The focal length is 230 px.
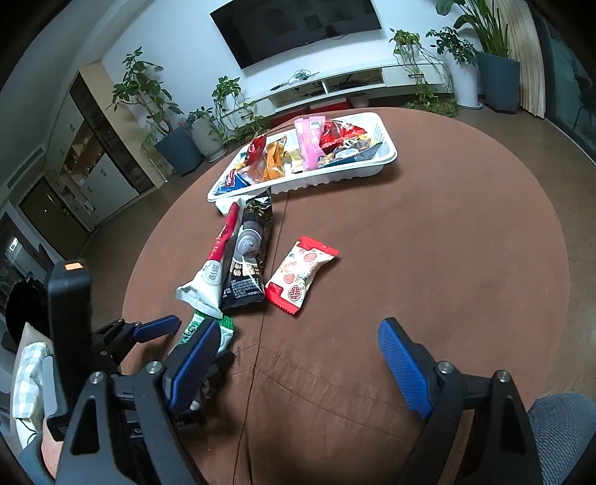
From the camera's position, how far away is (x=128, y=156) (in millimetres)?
2194

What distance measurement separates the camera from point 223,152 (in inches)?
84.90

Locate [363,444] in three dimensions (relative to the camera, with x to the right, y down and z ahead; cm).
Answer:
(4.1, 12.0, 10.6)

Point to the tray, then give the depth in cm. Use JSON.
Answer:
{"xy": [372, 170], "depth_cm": 26.0}

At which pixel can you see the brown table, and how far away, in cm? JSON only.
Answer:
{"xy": [465, 261], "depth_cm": 15.6}

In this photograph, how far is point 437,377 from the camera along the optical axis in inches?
2.53

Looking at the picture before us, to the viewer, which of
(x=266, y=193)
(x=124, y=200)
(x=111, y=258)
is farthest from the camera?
(x=124, y=200)

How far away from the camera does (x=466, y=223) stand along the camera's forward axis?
177 mm

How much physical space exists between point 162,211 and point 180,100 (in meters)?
1.253

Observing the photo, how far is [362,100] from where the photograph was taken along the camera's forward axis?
1.653 metres

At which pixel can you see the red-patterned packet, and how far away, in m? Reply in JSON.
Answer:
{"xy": [301, 274], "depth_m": 0.196}

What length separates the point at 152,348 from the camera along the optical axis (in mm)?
221

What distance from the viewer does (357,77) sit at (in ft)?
5.027

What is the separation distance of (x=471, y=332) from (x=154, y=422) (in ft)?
0.600

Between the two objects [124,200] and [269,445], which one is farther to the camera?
[124,200]

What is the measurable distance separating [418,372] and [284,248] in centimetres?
19.4

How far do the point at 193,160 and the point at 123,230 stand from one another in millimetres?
1300

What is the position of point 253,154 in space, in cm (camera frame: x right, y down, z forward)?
(-7.0, -16.0, 32.2)

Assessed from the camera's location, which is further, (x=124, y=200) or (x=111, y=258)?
(x=124, y=200)

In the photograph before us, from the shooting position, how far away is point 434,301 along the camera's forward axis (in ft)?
0.492
